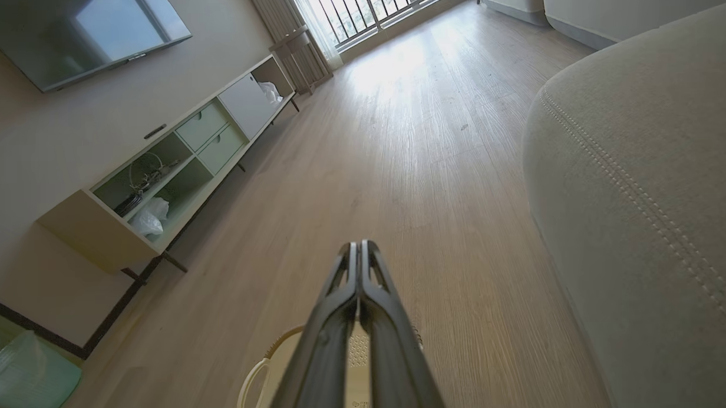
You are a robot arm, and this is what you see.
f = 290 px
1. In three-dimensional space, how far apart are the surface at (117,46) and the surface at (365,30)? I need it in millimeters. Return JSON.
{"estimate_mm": 2292}
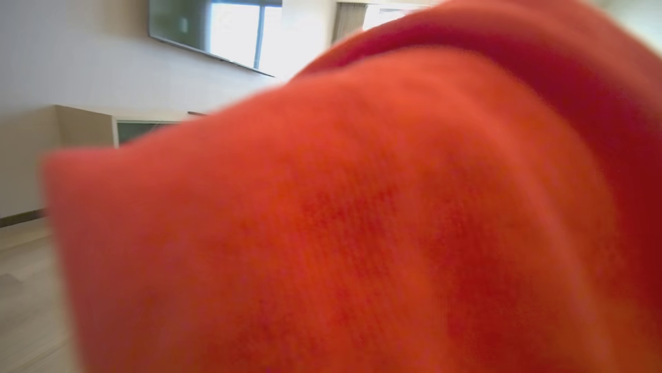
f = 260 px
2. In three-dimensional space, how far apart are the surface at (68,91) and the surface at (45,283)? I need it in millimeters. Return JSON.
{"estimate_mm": 838}
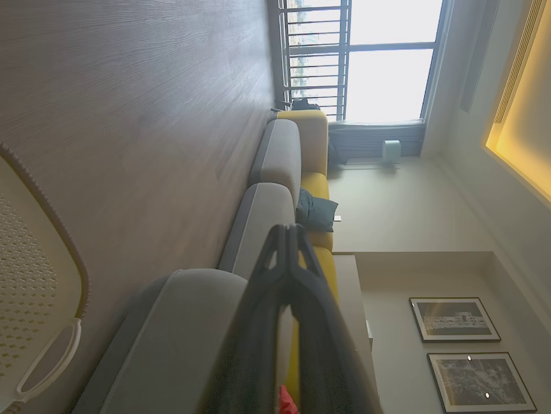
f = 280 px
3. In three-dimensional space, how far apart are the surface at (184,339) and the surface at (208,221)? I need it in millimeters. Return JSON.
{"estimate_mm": 730}
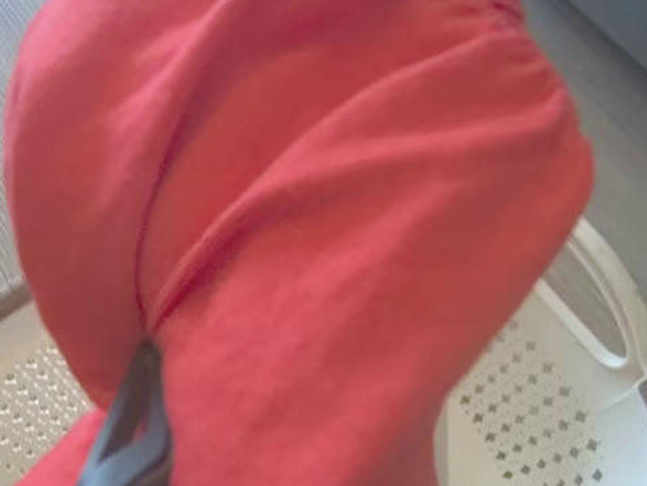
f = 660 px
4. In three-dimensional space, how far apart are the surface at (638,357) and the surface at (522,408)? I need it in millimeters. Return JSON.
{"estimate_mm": 91}
